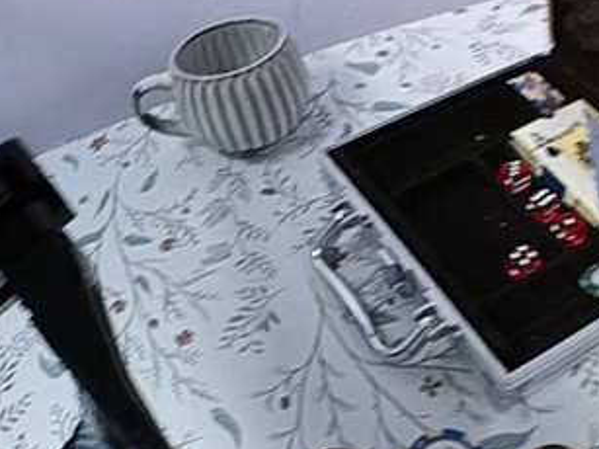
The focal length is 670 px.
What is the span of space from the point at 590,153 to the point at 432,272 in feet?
0.479

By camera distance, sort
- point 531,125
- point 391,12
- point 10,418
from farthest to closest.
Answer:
point 391,12 > point 531,125 > point 10,418

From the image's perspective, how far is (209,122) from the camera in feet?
1.523

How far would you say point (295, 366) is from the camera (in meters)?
0.368

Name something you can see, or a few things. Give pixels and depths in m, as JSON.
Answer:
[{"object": "striped mug", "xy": [233, 82], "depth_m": 0.444}]

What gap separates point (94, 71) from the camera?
59.7 cm

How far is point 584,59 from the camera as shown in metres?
0.450

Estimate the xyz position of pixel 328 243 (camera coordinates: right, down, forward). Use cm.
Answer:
(1.8, 1.1, 40.9)

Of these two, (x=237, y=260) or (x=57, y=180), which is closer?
(x=237, y=260)

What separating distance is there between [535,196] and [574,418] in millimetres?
141

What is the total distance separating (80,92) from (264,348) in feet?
1.159

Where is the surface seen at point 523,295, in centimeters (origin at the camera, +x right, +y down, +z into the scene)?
(12.6, 3.7, 35.7)

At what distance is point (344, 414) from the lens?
342 millimetres

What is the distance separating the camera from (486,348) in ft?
1.042

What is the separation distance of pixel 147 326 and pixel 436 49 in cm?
33.9

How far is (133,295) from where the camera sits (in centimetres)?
42.6

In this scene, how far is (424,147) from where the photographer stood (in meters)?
0.441
